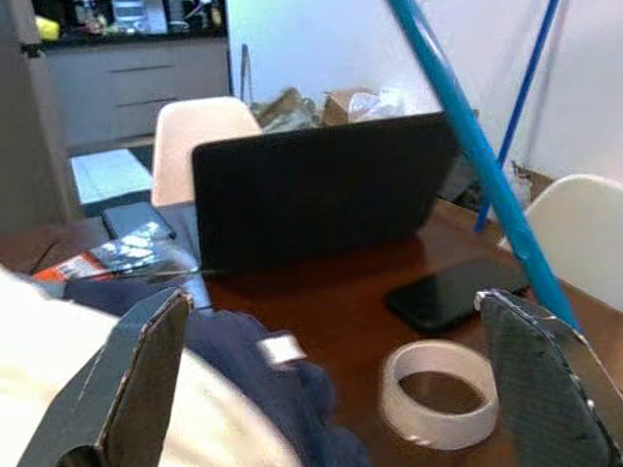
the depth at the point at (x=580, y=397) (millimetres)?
74 millimetres
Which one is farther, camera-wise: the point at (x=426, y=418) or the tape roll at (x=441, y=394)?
The tape roll at (x=441, y=394)
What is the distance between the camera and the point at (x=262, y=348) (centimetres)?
25 centimetres
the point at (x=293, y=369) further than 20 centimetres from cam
Yes
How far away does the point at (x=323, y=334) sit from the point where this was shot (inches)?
17 inches
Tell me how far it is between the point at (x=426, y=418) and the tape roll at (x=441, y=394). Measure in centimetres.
6 centimetres
